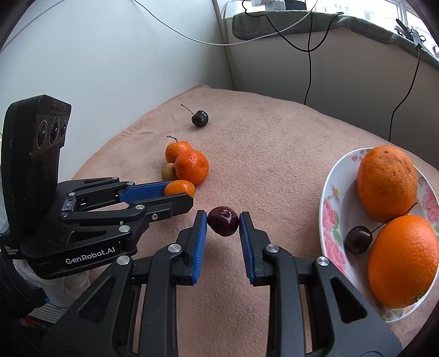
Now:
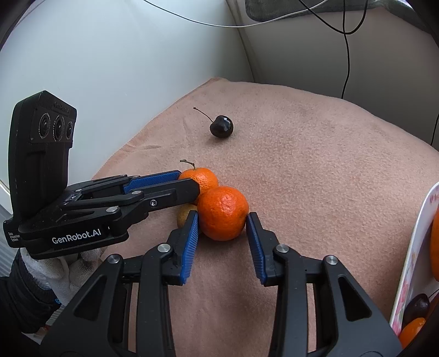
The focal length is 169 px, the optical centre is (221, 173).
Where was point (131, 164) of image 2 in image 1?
[128, 144]
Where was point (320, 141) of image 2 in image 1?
[269, 128]
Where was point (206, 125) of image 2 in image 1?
[189, 117]
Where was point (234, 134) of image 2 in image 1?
[208, 124]
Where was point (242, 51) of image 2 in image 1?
[225, 63]
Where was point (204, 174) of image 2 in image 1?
[183, 143]
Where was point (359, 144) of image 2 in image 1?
[299, 129]
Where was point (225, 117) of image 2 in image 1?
[203, 112]
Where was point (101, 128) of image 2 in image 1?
[106, 114]
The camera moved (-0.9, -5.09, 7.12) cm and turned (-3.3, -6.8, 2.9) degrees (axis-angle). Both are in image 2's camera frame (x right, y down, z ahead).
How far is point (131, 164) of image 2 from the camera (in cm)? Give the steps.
Match in image 1: (128, 144)
Lens distortion: too large to triangulate
Estimated depth ≈ 24.0 cm
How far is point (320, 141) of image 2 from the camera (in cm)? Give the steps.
Match in image 1: (269, 128)
Lens distortion: too large to triangulate
Estimated depth ≈ 15.0 cm
